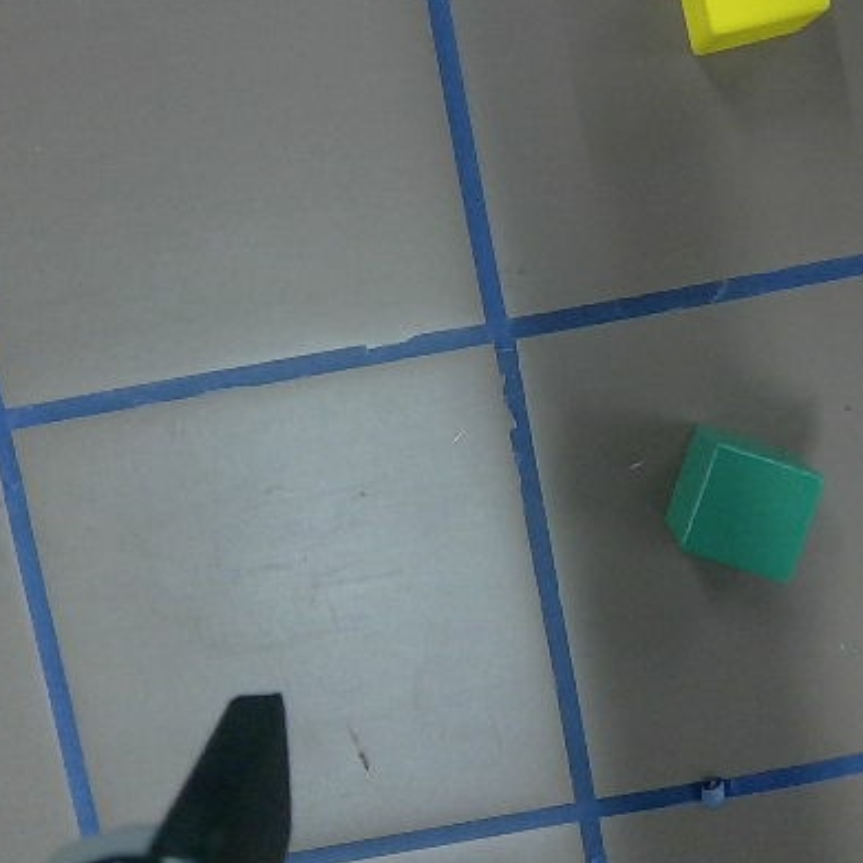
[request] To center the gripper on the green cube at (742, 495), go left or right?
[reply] right
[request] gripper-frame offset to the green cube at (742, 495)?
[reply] right by 3.3 inches, down by 1.4 inches, forward by 10.6 inches
